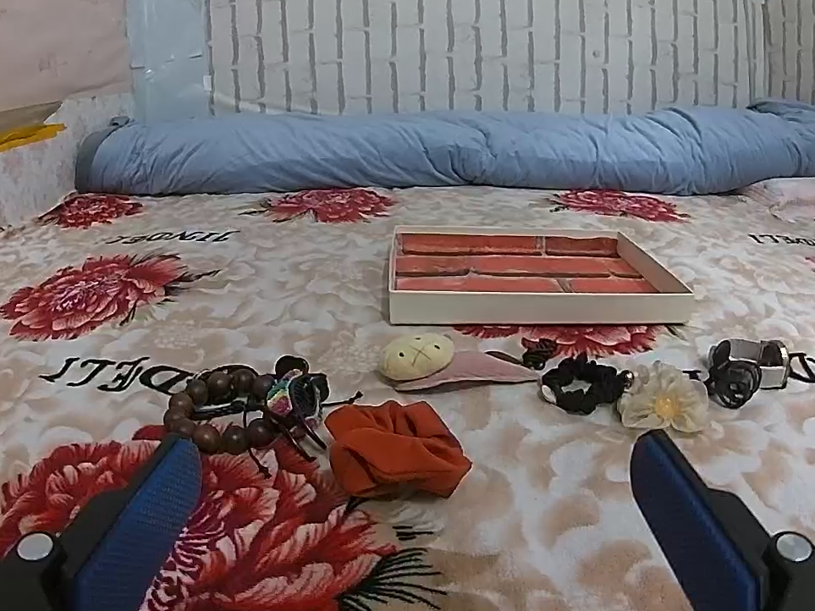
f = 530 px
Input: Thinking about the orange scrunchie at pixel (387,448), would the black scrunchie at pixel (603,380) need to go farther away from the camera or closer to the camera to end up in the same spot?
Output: closer
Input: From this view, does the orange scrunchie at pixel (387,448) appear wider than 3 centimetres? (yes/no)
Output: yes
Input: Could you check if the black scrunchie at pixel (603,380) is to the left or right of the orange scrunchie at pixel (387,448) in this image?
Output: right
